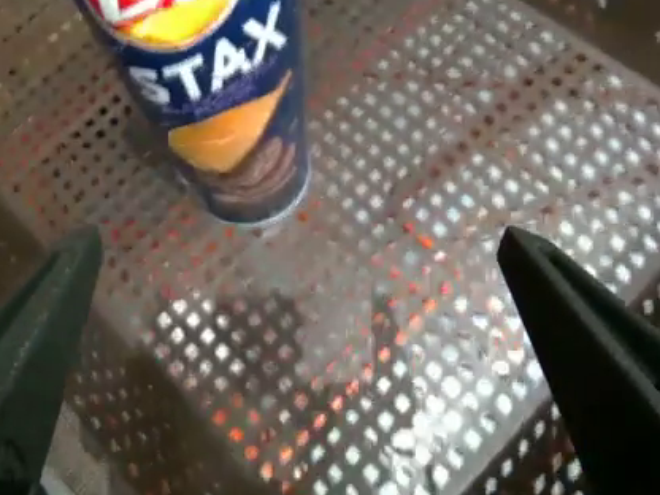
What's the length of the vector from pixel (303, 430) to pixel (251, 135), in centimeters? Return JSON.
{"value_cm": 14.5}
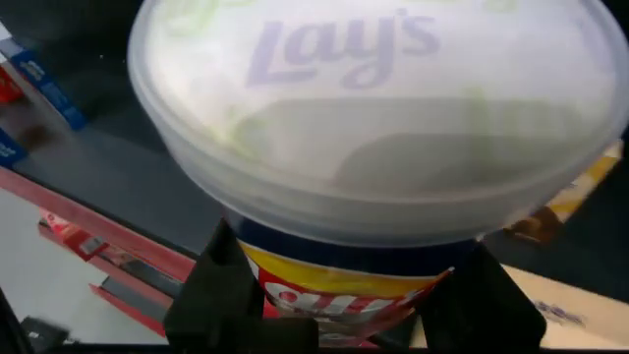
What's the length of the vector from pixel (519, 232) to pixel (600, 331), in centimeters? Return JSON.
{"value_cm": 21.9}
